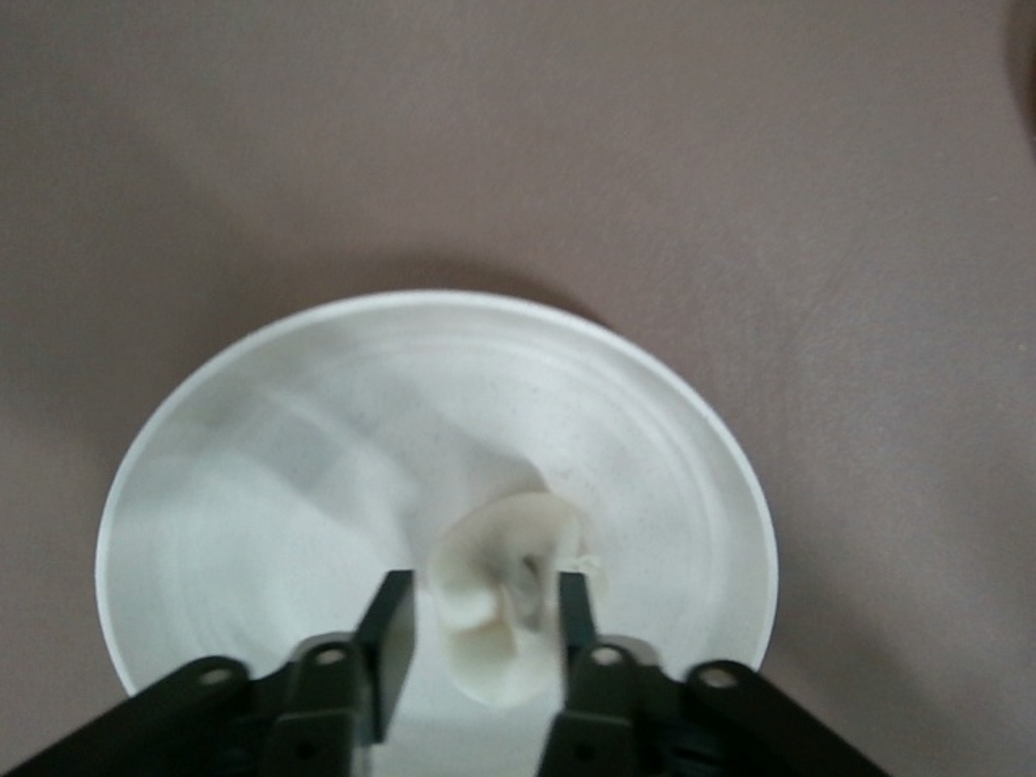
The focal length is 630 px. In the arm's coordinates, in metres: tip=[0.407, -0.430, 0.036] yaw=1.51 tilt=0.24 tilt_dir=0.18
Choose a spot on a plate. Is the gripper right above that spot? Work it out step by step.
Plate: at (277, 486)
Where the gripper would land: (483, 612)
Gap right in the picture ~ -0.061 m
Gap up in the picture ~ 0.027 m
Picture right, in the arm's axes = (cos(yaw), sin(yaw)) = (cos(1.51), sin(1.51)) = (0.061, 0.998)
Picture up, in the arm's axes = (-sin(yaw), cos(yaw)) = (-0.998, 0.061)
Move = gap right * picture right + gap up * picture up = -0.061 * (0.061, 0.998) + 0.027 * (-0.998, 0.061) = (-0.031, -0.059) m
Goal = tip + move = (0.407, -0.430) + (-0.031, -0.059) = (0.376, -0.489) m
Length of the move = sqrt((-0.031)**2 + (-0.059)**2) = 0.067 m
Lined up (within 0.02 m)? 0.067 >= 0.02, so no
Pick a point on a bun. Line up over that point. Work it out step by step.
Bun: at (505, 559)
Where the gripper would land: (483, 612)
Gap right in the picture ~ 0.006 m
Gap up in the picture ~ 0.011 m
Picture right, in the arm's axes = (cos(yaw), sin(yaw)) = (cos(1.51), sin(1.51)) = (0.061, 0.998)
Picture up, in the arm's axes = (-sin(yaw), cos(yaw)) = (-0.998, 0.061)
Move = gap right * picture right + gap up * picture up = 0.006 * (0.061, 0.998) + 0.011 * (-0.998, 0.061) = (-0.011, 0.007) m
Goal = tip + move = (0.407, -0.430) + (-0.011, 0.007) = (0.396, -0.423) m
Length of the move = sqrt((-0.011)**2 + 0.007**2) = 0.013 m
Lined up before moving (within 0.02 m)? 0.013 < 0.02, so yes
